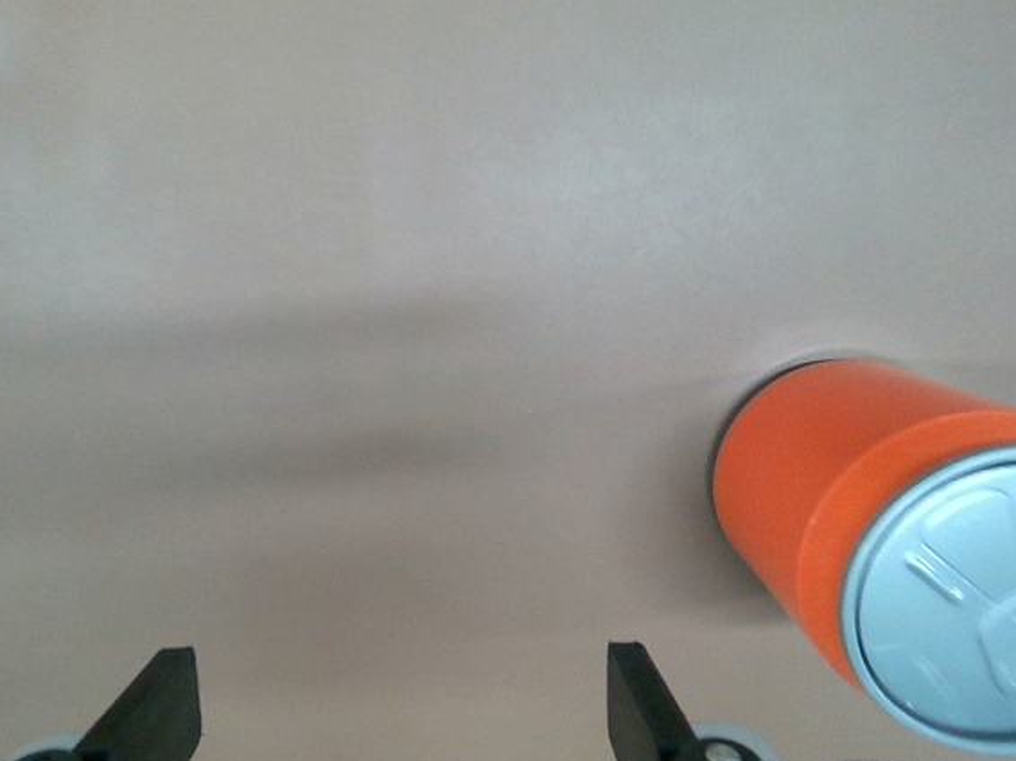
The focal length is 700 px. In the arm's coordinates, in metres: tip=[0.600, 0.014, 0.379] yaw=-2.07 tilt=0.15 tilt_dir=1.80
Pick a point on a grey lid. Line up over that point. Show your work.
Grey lid: pixel (930, 612)
Where the gripper would land: (485, 372)
Error right in the image ~ 0.229 m
Error up in the image ~ -0.084 m
Image right, in the arm's axes = (cos(yaw), sin(yaw)) = (cos(-2.07), sin(-2.07)) = (-0.479, -0.878)
Image up, in the arm's axes = (-sin(yaw), cos(yaw)) = (0.878, -0.479)
Move = error right * image right + error up * image up = 0.229 * (-0.479, -0.878) + (-0.084) * (0.878, -0.479) = (-0.183, -0.161) m
Goal = tip + move = (0.600, 0.014) + (-0.183, -0.161) = (0.417, -0.147) m
Distance to move = sqrt((-0.183)**2 + (-0.161)**2) = 0.244 m
Lined up already (within 0.02 m)? 0.244 >= 0.02, so no
